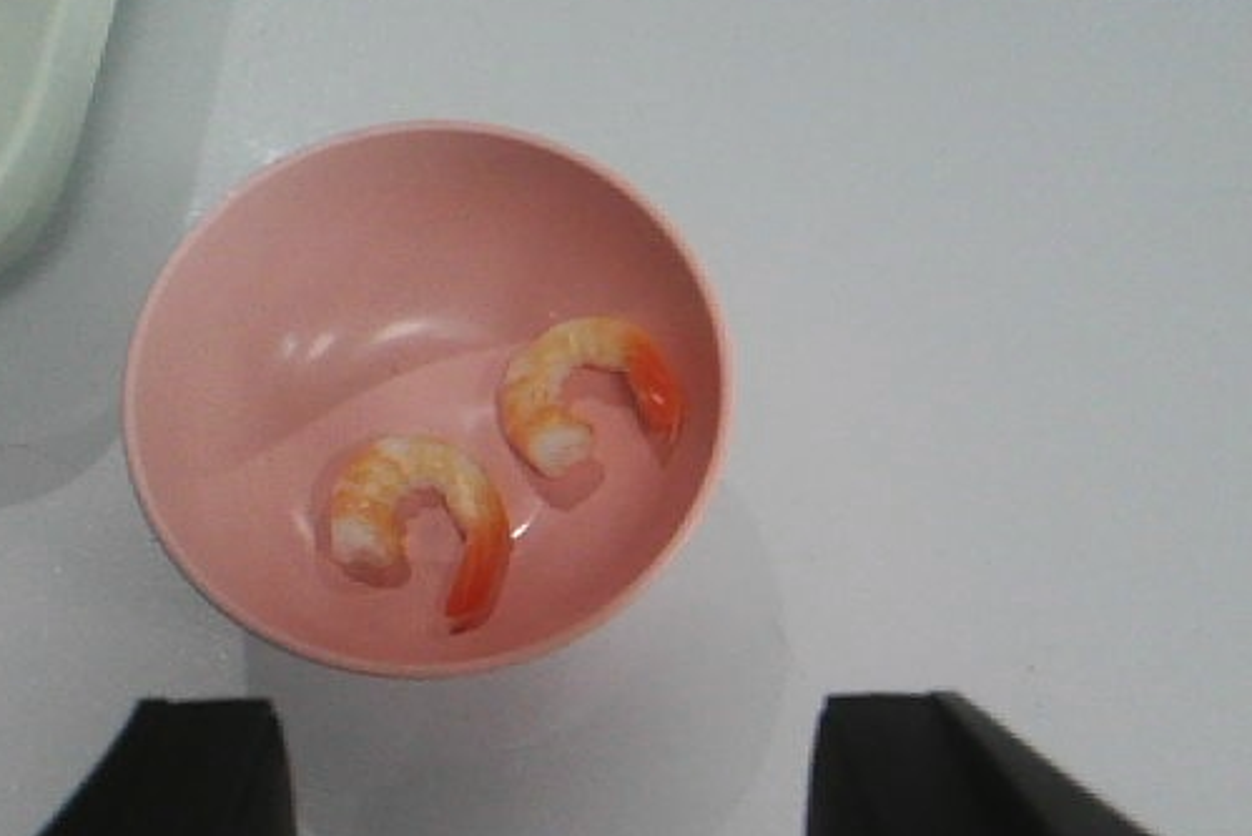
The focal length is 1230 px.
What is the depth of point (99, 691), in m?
0.310
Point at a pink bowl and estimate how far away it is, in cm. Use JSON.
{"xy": [347, 307], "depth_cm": 32.1}
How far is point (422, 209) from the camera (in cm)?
31.3
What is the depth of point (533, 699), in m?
0.308
